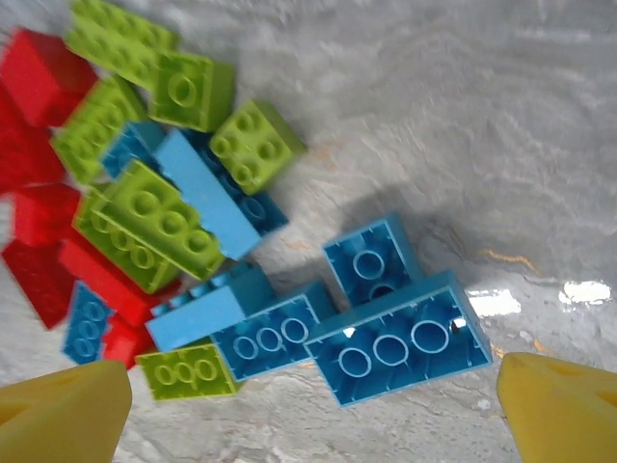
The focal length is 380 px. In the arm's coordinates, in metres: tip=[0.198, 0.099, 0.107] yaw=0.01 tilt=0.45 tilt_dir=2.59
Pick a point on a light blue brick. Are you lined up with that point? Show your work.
Light blue brick: pixel (373, 260)
Where the gripper would land: (379, 280)
Gap right in the image ≈ -0.004 m
Gap up in the image ≈ 0.006 m
Image right, in the arm's axes = (cos(yaw), sin(yaw)) = (cos(0.01), sin(0.01)) = (1.000, 0.010)
Image up, in the arm's axes = (-sin(yaw), cos(yaw)) = (-0.010, 1.000)
Move = gap right × image right + gap up × image up = -0.004 × (1.000, 0.010) + 0.006 × (-0.010, 1.000) = (-0.004, 0.006) m
Target = tip + move = (0.198, 0.099) + (-0.004, 0.006) = (0.194, 0.105) m
Distance to move = √((-0.004)² + 0.006²) = 0.007 m
Lined up (within 0.02 m)? 0.007 < 0.02, so yes
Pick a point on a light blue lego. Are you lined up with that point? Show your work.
Light blue lego: pixel (222, 303)
Where the gripper would land: (379, 280)
Gap right in the image ≈ -0.074 m
Gap up in the image ≈ -0.017 m
Image right, in the arm's axes = (cos(yaw), sin(yaw)) = (cos(0.01), sin(0.01)) = (1.000, 0.010)
Image up, in the arm's axes = (-sin(yaw), cos(yaw)) = (-0.010, 1.000)
Move = gap right × image right + gap up × image up = -0.074 × (1.000, 0.010) + (-0.017) × (-0.010, 1.000) = (-0.074, -0.018) m
Target = tip + move = (0.198, 0.099) + (-0.074, -0.018) = (0.124, 0.081) m
Distance to move = √((-0.074)² + (-0.018)²) = 0.076 m
Lined up (within 0.02 m)? 0.076 ≥ 0.02, so no
